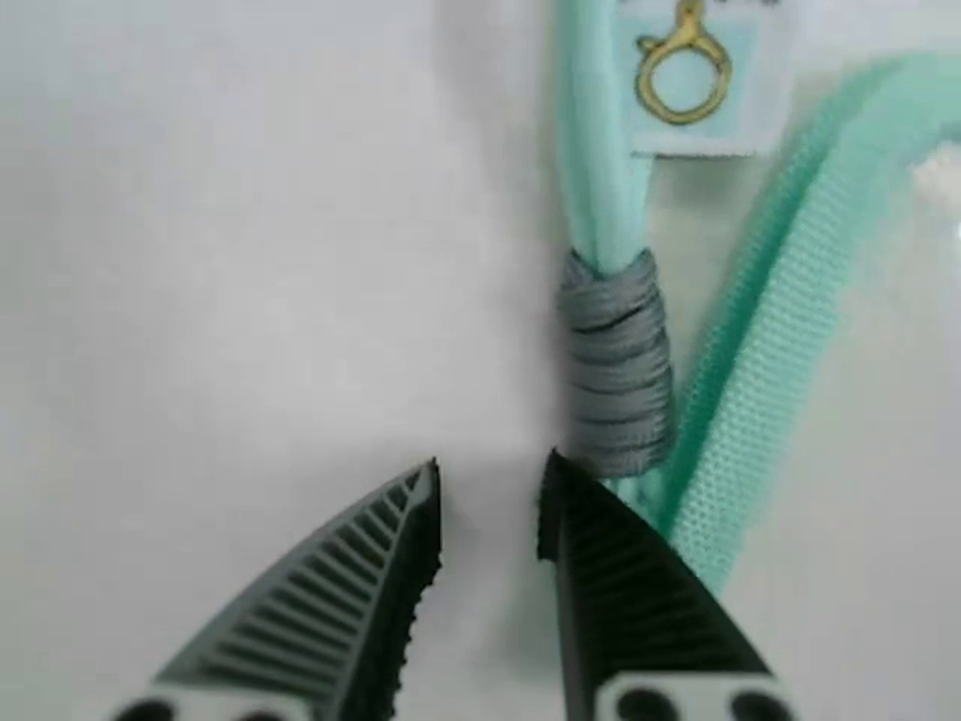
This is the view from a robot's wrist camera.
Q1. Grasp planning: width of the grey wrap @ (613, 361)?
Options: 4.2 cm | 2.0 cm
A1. 2.0 cm

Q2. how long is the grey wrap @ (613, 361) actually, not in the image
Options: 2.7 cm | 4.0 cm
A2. 4.0 cm

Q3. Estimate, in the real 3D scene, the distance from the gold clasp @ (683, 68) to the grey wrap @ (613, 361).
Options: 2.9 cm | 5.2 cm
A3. 5.2 cm

